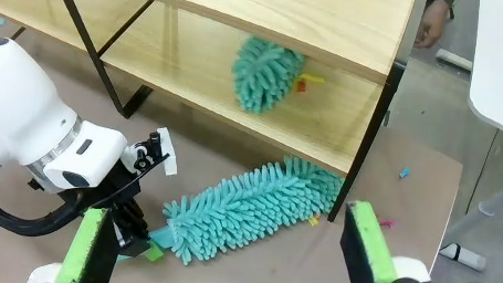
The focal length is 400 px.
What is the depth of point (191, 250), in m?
0.505
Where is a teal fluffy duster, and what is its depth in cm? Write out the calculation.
Location: (231, 215)
Opposite edges: (234, 177), (259, 237)
Span in pixels = √((259 − 234)² + (237 − 177)²) = 65 px
True span ≈ 8.6 cm
Distance = focal length × true span / span in pixels = 400 × 8.6 / 65 = 52.9 cm
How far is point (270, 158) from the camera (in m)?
0.588
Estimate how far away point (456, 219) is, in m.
1.253
